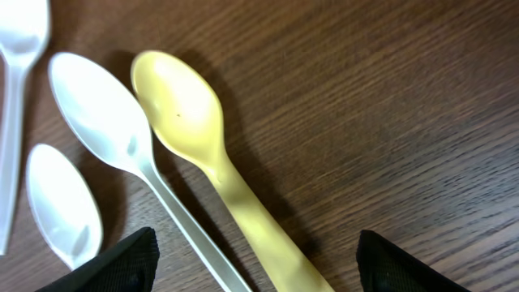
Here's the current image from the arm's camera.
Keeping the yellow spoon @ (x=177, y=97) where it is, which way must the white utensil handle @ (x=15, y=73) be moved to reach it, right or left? Right.
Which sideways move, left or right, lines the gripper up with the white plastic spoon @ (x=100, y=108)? Left.
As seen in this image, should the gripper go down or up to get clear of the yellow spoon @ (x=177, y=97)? Down.
